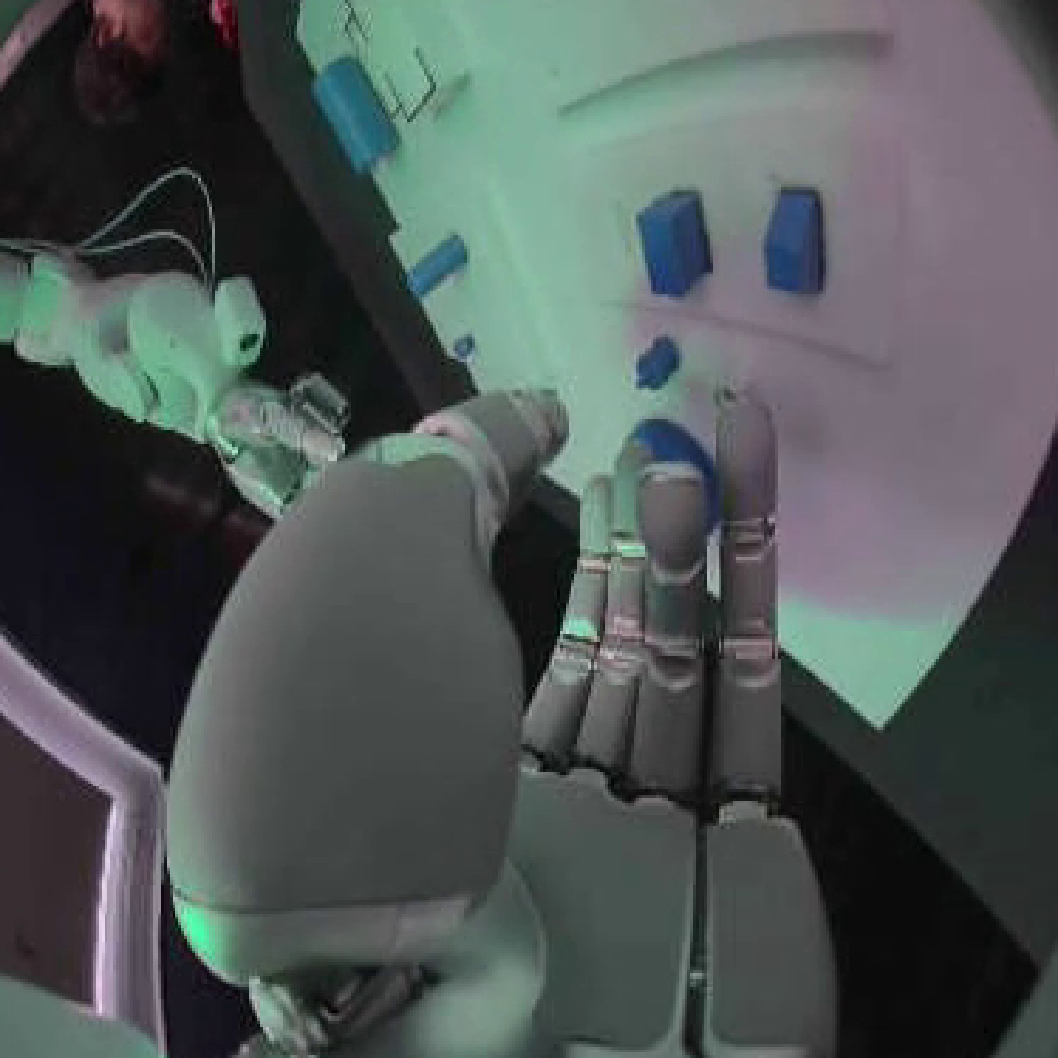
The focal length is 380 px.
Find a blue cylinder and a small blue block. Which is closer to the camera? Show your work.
Blue cylinder: at (451, 256), depth: about 20.3 cm
Small blue block: at (671, 233), depth: about 9.1 cm
Compare the depths: 9.1 < 20.3
Closer to the camera: small blue block
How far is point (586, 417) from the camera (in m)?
0.246
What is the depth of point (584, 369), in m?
0.216
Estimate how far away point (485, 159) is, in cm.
15.5
